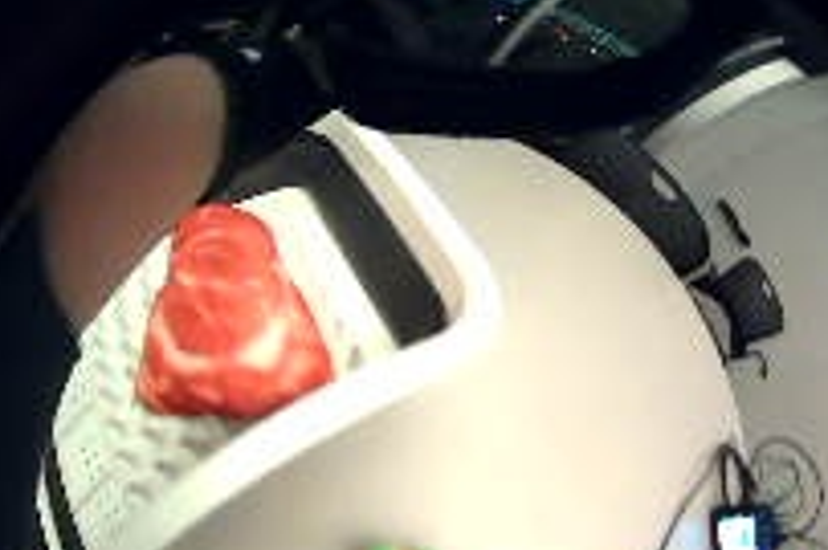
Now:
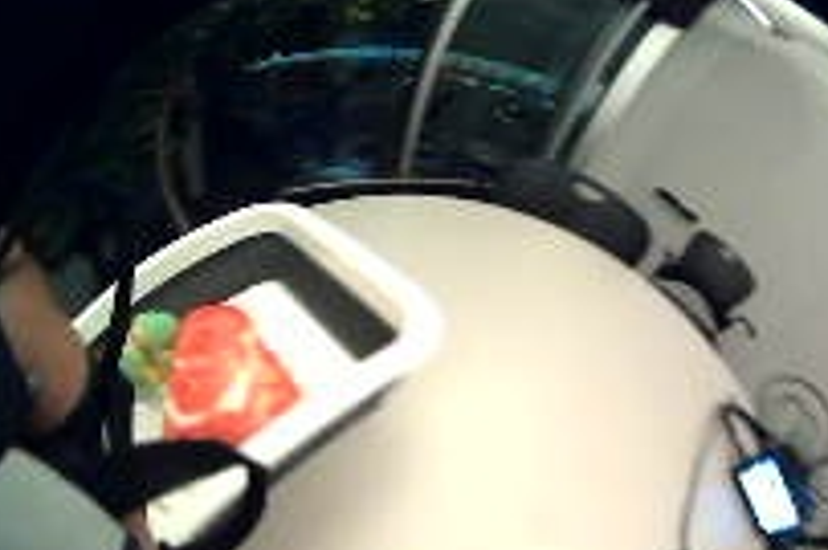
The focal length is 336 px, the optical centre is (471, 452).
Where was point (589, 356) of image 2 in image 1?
[620, 361]
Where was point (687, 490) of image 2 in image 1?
[668, 524]
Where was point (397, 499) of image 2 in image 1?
[398, 475]
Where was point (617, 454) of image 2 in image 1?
[620, 471]
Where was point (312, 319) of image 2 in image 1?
[348, 249]
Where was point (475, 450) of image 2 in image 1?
[488, 436]
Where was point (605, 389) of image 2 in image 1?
[627, 400]
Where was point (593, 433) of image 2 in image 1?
[604, 445]
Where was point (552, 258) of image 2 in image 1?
[610, 243]
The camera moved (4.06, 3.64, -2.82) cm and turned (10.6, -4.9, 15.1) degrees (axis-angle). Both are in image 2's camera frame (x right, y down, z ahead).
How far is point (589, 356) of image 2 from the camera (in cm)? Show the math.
Same point in image 1: (620, 361)
Lens distortion: too large to triangulate
Depth ~ 44.5 cm
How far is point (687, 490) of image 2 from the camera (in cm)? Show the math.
Same point in image 1: (668, 524)
Lens distortion: too large to triangulate
Depth ~ 39.3 cm
